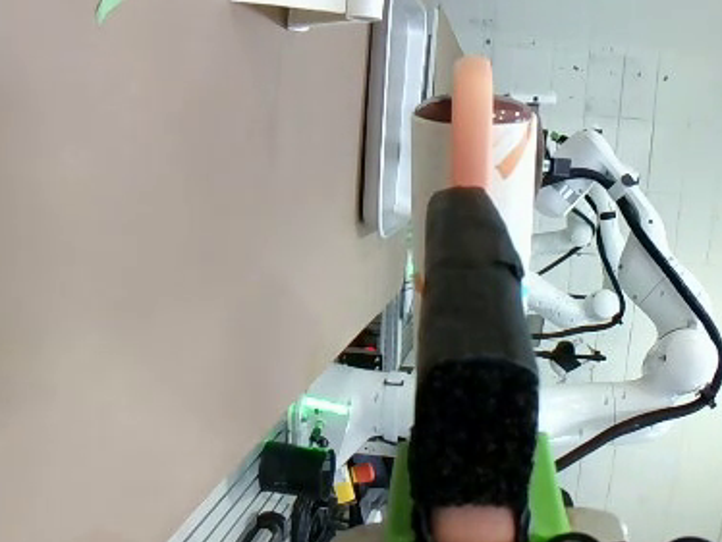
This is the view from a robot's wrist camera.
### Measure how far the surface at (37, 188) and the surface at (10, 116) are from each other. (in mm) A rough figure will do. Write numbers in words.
thirty-seven millimetres

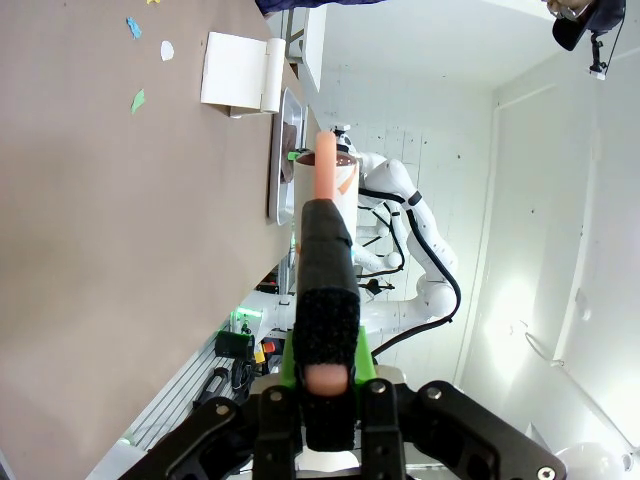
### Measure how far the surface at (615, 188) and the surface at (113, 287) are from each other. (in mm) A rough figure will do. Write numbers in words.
two thousand three hundred fifty-one millimetres

